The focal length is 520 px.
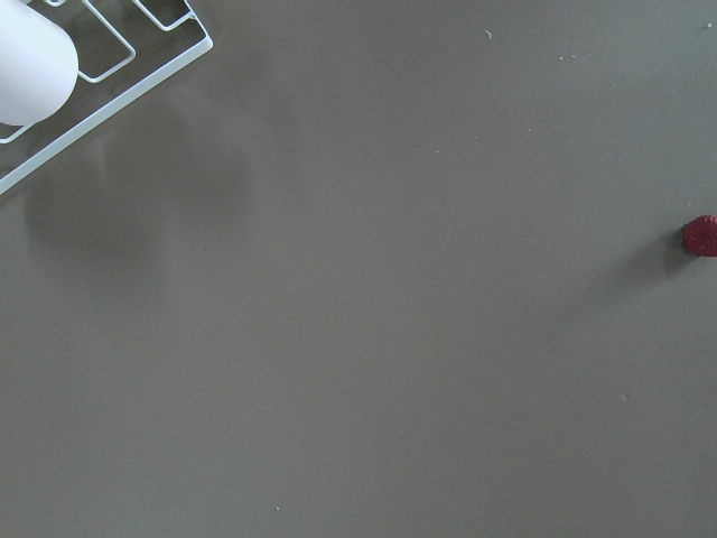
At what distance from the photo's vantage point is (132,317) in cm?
41.2

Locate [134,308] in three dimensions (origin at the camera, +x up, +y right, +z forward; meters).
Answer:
(-0.029, -0.177, 0.413)

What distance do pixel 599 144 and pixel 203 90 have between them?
0.321 meters

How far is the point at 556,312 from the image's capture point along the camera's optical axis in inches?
15.73

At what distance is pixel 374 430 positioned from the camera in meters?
0.397

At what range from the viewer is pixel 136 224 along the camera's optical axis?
419 mm

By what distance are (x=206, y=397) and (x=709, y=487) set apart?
38.4cm

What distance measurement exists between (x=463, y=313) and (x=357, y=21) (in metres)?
0.251

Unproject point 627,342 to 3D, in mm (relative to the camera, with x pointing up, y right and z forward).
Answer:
(-53, 204, 396)

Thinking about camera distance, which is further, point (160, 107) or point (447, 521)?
point (160, 107)

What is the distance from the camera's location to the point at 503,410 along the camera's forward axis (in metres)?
0.395

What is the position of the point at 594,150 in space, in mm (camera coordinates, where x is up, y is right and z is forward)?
(95, 185, 409)

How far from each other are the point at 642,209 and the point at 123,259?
1.345 ft

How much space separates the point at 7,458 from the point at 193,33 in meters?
0.371

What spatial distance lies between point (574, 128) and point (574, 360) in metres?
0.181

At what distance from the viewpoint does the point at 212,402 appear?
1.326 feet

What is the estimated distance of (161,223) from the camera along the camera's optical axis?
0.418 m

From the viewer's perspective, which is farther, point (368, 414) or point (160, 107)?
point (160, 107)

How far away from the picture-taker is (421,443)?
1.296 feet

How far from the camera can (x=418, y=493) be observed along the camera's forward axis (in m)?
0.392
